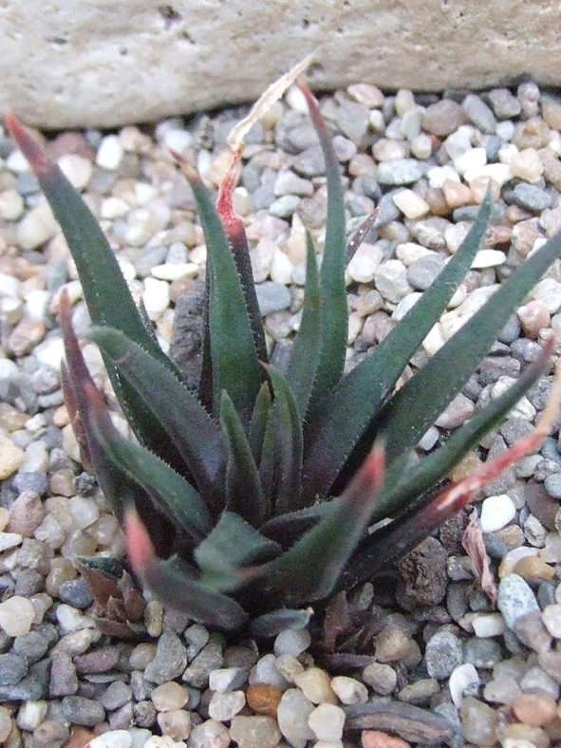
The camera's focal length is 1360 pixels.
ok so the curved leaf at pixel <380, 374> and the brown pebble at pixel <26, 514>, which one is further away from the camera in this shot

the brown pebble

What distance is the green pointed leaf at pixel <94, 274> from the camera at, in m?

0.200 m

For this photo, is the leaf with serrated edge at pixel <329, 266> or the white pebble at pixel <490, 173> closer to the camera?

the leaf with serrated edge

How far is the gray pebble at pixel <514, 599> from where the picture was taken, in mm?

212 mm

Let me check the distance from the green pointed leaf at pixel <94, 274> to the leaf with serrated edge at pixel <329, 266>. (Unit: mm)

35 mm

